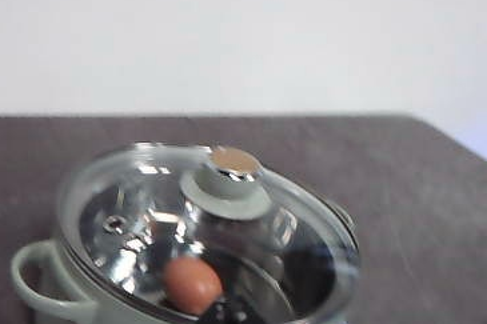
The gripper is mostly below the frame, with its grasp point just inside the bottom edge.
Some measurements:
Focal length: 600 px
**How much more must the gripper move forward for its fingers to be level with the brown egg at (191, 283)? Answer in a sentence.**
It's 348 mm.

**How should I move, left or right, to get my gripper in line with the steamer at (142, 315)? Tell me briefly.**
Left!

**The brown egg at (191, 283) sideways from the fingers: how far? Tell me briefly.**
33 mm left, roughly.

**What's the approach-axis offset to the steamer at (142, 315) from the fingertips? Tell me briefly.**
Roughly 208 mm.

